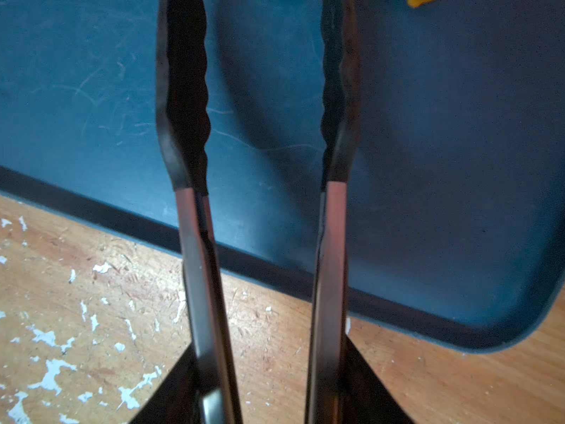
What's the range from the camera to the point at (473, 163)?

13 cm

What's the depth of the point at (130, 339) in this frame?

15 cm

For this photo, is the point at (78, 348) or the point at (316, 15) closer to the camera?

The point at (316, 15)

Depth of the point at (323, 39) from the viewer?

12 cm

